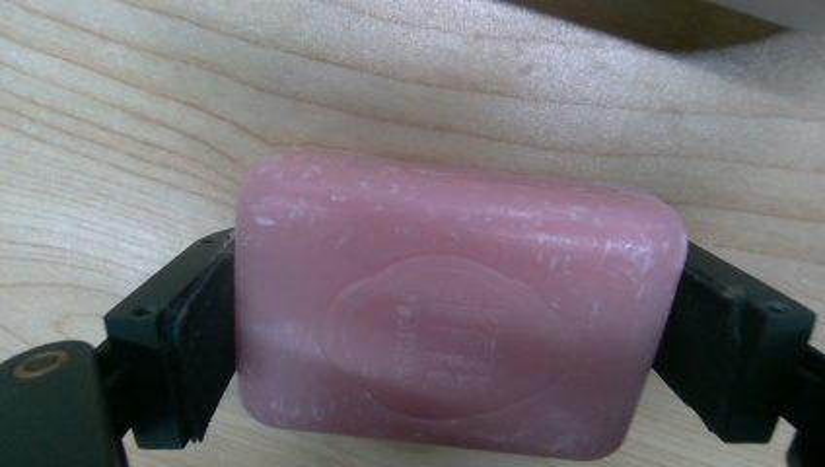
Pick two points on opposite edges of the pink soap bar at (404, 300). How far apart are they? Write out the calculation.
Physical size ≈ 7.0 cm
Edge pixels: (235, 283), (663, 328)
Size in the image = √((663 − 235)² + (328 − 283)²) = 430 px
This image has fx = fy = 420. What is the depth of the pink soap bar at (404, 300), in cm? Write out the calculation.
Depth = focal length × physical size ÷ size in the image = 420 × 7.0 ÷ 430 = 6.8 cm
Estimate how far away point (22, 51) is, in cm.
9.0
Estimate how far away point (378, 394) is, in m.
0.072
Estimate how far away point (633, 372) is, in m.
0.069
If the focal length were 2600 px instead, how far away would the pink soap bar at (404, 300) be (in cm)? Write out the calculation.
Depth = focal length × physical size ÷ size in the image = 2600 × 7.0 ÷ 430 = 42.3 cm
